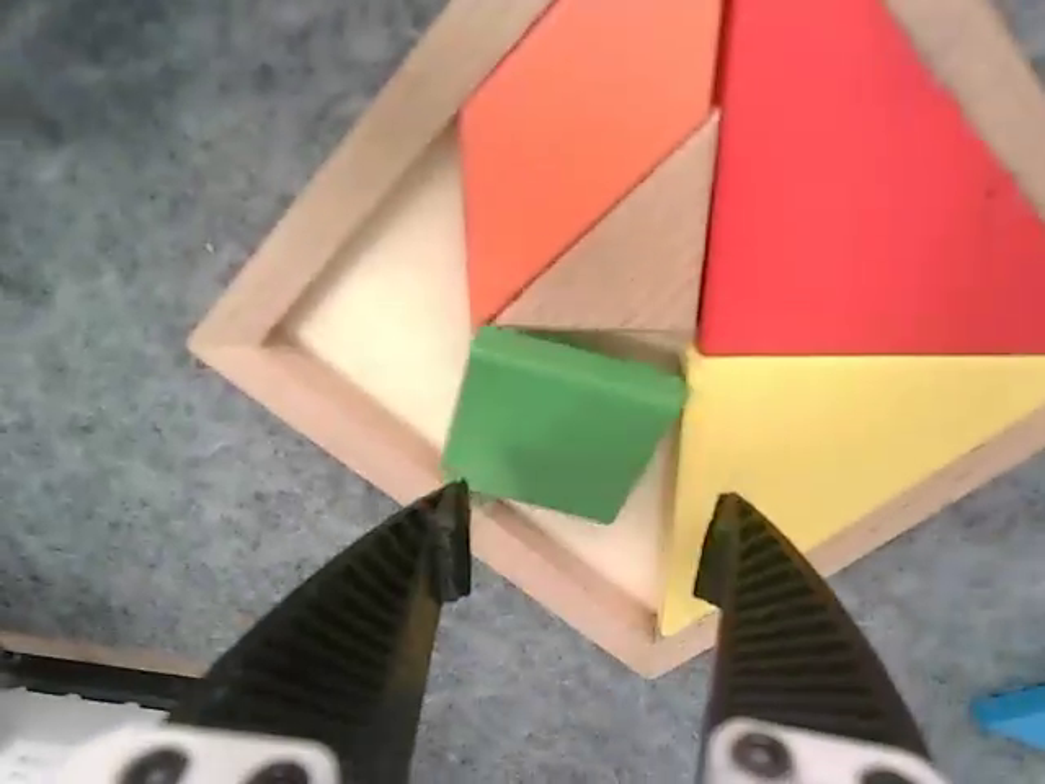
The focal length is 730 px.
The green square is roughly 34 mm across.
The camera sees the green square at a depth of 123 mm.
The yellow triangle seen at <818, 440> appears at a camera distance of 130 mm.
